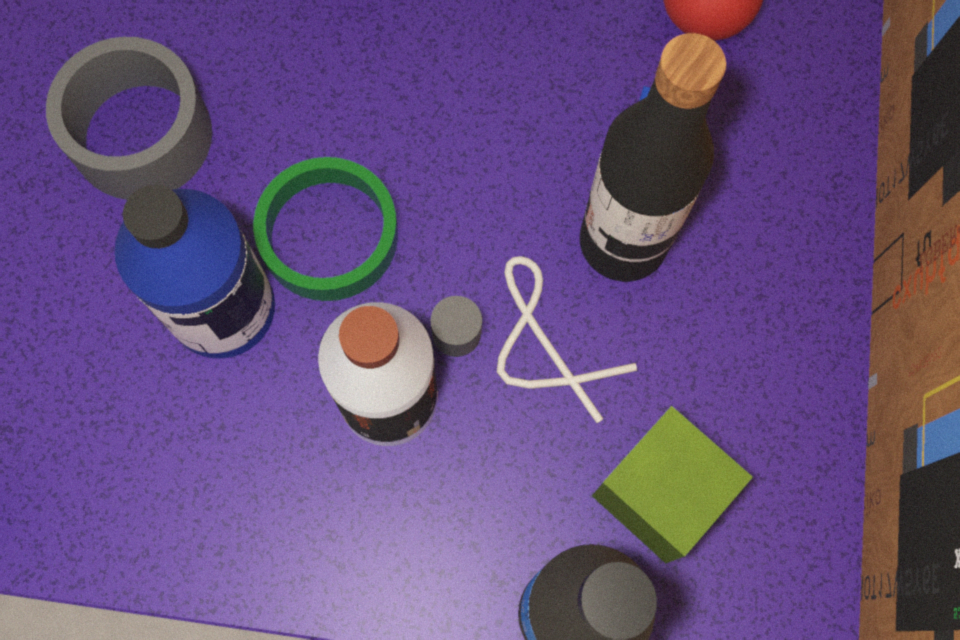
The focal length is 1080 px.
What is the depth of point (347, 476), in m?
0.68
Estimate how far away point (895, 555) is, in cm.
61.3
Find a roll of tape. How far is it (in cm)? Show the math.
Location: (111, 78)
Edges: (63, 150), (195, 87)
Size in the image = √((195 - 63)² + (150 - 87)²) = 146 px
Actual size ≈ 9.1 cm
Depth = focal length · actual size / size in the image = 1080 · 9.1 / 146 = 67.3 cm
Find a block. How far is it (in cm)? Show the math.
Location: (671, 486)
Edges: (630, 451), (712, 523)
Size in the image = √((712 - 630)² + (523 - 451)²) = 109 px
Actual size ≈ 6.0 cm
Depth = focal length · actual size / size in the image = 1080 · 6.0 / 109 = 59.4 cm
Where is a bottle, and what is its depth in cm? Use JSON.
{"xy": [589, 602], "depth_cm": 43.3}
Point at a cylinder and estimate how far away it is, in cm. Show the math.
Location: (456, 326)
Edges: (456, 296), (456, 356)
Size in the image = 356 - 296 = 60 px
Actual size ≈ 3.8 cm
Depth = focal length · actual size / size in the image = 1080 · 3.8 / 60 = 68.4 cm
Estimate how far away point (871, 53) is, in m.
0.77
